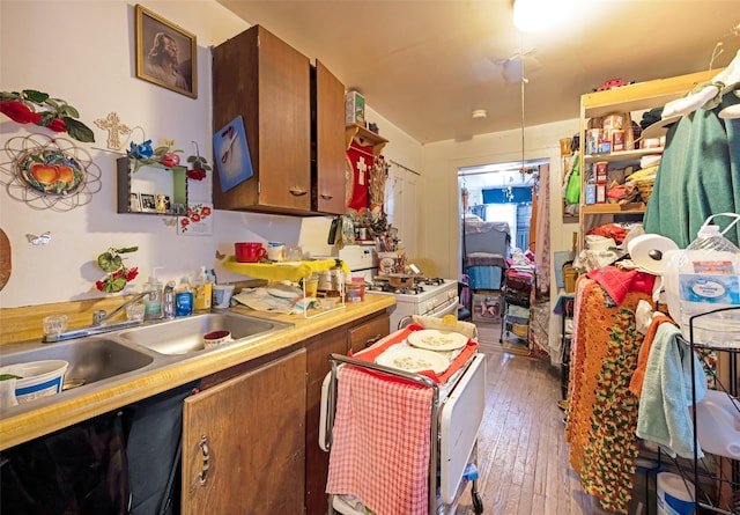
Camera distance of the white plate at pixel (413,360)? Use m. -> It's about 1.182 meters away.
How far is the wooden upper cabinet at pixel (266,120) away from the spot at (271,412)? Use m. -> I get 1.099 meters.
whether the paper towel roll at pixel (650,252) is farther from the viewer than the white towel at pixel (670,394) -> yes
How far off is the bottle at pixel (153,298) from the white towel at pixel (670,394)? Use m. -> 1.691 meters or so.
